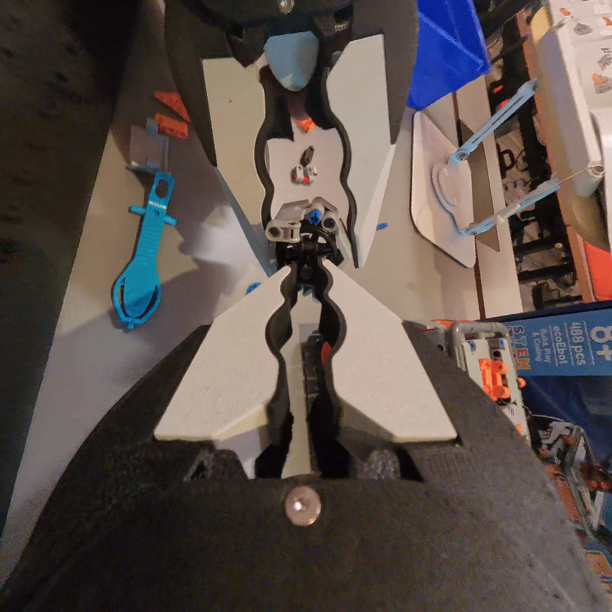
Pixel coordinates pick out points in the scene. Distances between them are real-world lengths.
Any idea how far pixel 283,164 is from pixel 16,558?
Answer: Close to 12.2in.
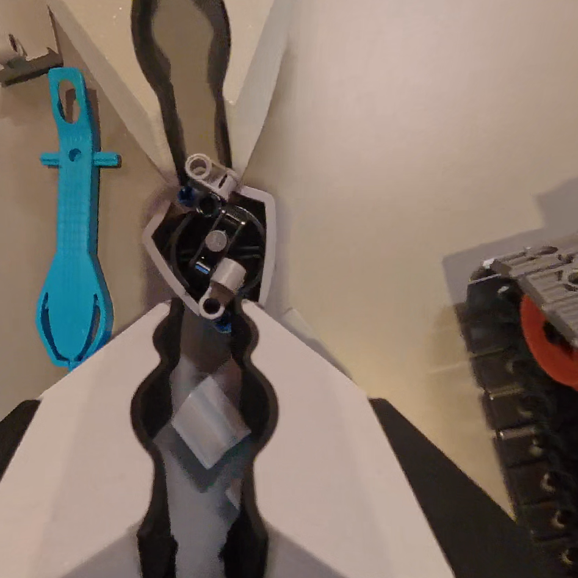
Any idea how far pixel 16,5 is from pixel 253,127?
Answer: Close to 4.4in.
